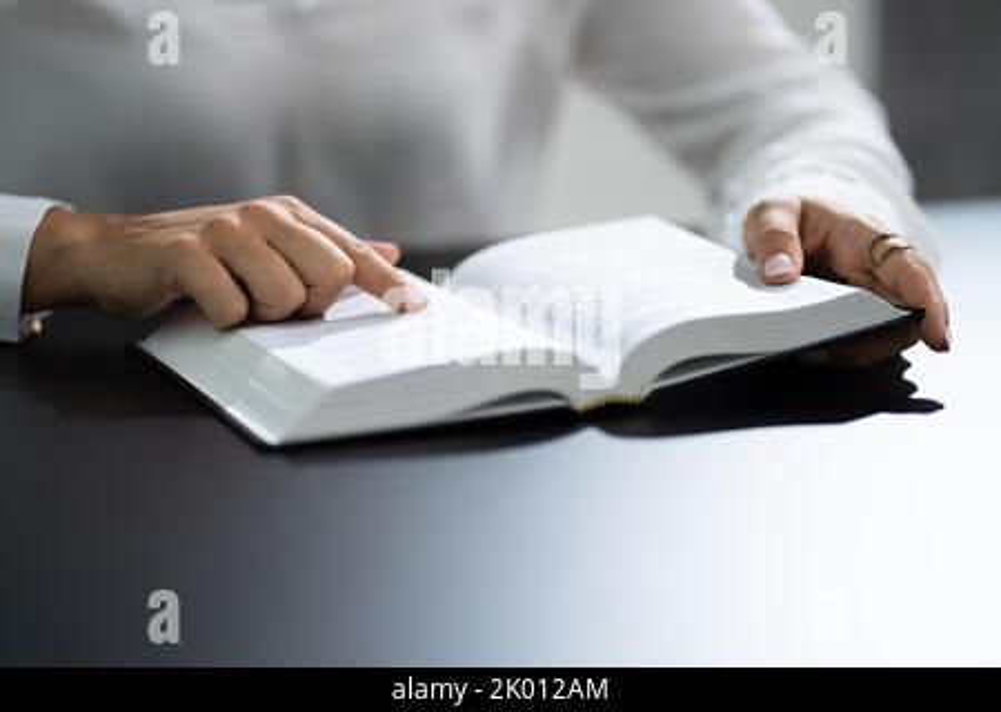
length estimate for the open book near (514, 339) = 29 centimeters
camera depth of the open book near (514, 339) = 83 centimeters
